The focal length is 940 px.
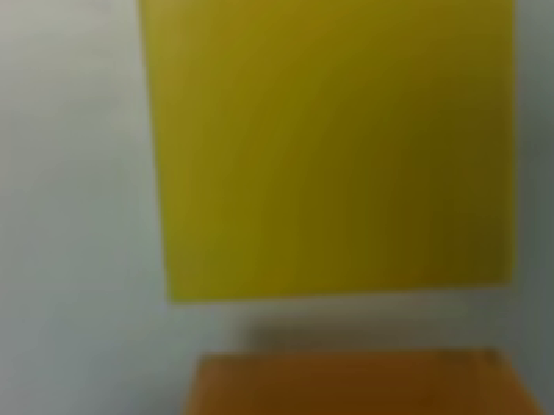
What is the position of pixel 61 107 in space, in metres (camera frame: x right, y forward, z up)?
(-0.031, 0.137, 0.014)

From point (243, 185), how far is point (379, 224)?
0.015 m

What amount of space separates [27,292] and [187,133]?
54 millimetres

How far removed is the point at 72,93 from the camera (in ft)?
0.450

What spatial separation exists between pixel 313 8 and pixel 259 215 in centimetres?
2.2

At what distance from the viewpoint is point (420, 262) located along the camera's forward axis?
10.3 cm

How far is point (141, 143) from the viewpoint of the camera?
13.8 centimetres

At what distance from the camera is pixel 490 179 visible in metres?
0.102

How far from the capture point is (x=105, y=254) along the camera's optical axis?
142 millimetres

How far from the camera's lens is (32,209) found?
140 millimetres

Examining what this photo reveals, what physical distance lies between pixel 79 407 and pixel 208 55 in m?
0.069

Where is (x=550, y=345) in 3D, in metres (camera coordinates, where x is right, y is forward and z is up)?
(0.044, 0.149, -0.022)

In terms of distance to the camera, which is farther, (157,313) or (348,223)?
(157,313)

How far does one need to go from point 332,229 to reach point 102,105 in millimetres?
50

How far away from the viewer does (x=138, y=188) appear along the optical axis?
140 millimetres

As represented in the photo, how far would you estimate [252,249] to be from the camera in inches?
4.05

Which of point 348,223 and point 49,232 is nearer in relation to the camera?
point 348,223

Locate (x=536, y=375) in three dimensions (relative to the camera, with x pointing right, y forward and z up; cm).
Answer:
(4.2, 15.0, -2.7)

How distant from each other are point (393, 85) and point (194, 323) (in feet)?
0.193

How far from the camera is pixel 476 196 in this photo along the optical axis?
0.335 feet

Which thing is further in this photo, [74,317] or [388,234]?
[74,317]
